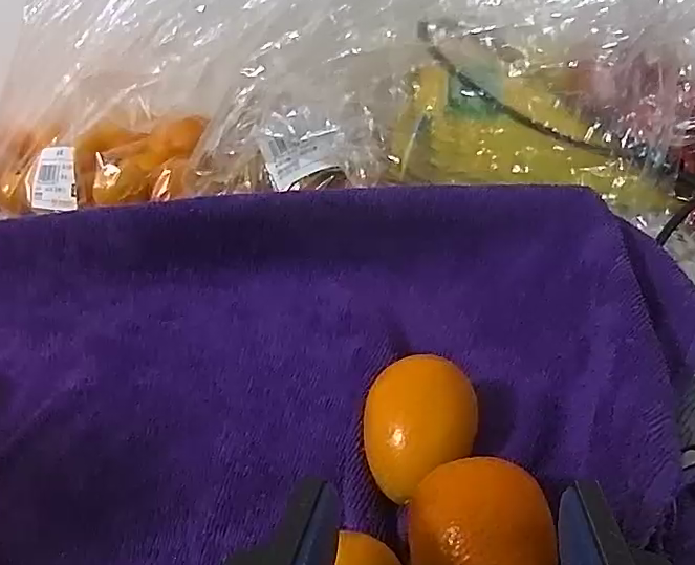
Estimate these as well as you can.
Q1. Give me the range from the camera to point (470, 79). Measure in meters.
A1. Depth: 0.275 m.

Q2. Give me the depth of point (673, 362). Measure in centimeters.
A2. Estimated at 17.8 cm.

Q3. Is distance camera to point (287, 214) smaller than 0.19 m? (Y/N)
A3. N

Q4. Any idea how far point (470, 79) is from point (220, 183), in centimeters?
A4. About 12.4 cm apart.

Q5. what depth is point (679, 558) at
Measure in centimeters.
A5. 11.0 cm or so.

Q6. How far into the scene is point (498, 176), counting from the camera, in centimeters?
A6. That's 26.6 cm.

